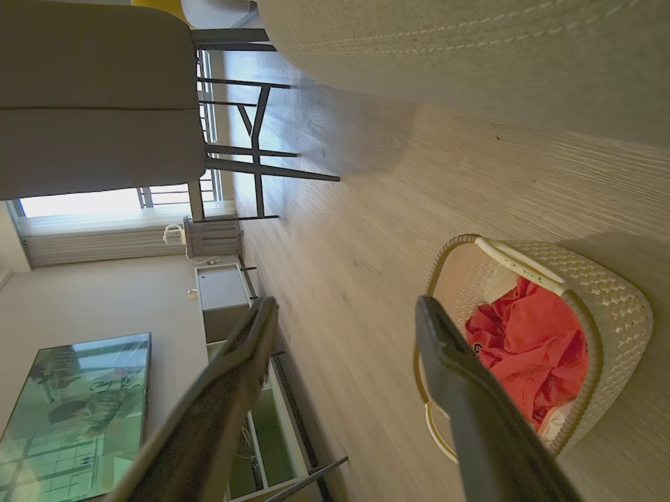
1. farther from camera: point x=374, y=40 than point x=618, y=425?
no
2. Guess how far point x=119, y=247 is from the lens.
131.8 inches
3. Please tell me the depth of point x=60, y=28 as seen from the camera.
26.9 inches
